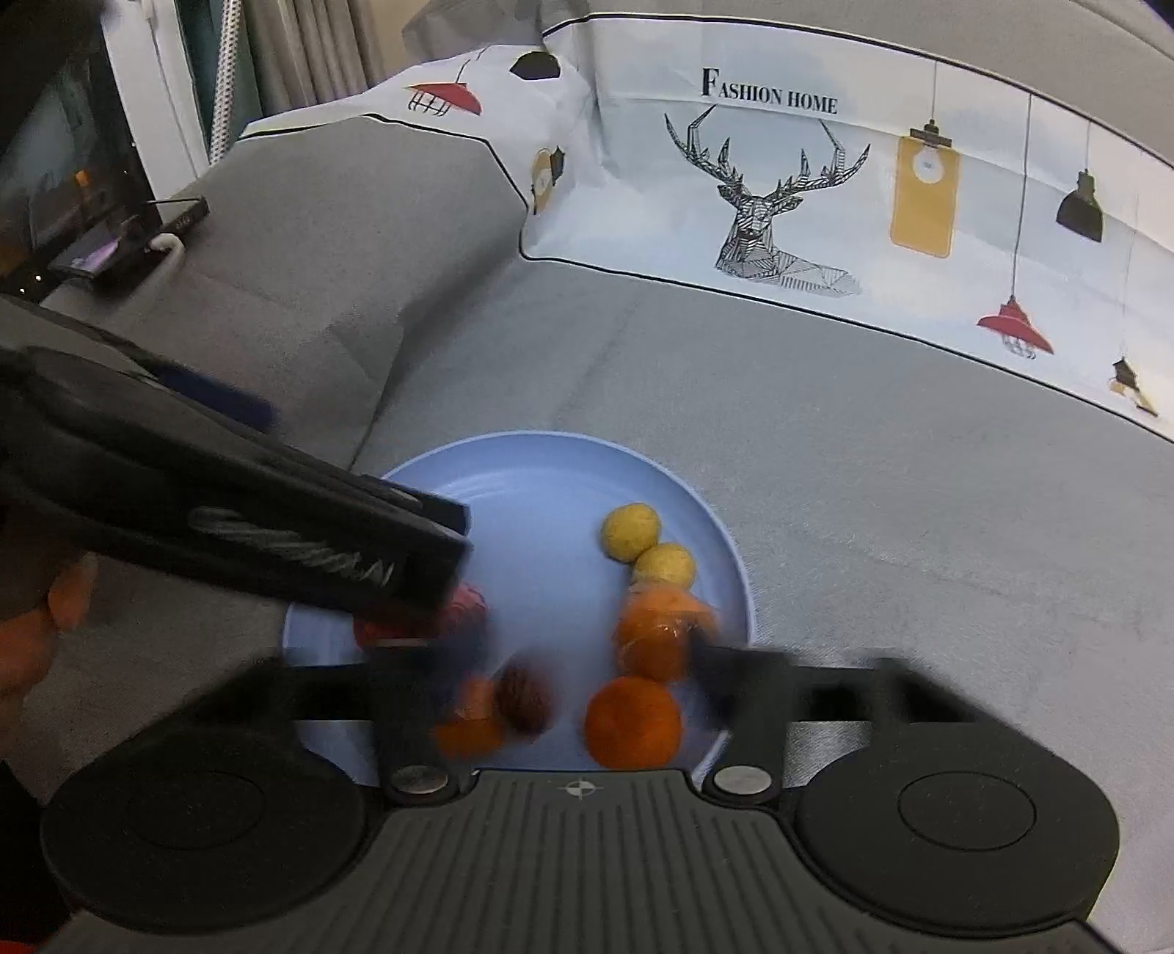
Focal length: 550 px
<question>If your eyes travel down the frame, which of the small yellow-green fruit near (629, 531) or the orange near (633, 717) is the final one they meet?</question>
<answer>the orange</answer>
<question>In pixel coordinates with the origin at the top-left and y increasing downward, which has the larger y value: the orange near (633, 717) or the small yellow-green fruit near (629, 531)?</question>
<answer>the orange</answer>
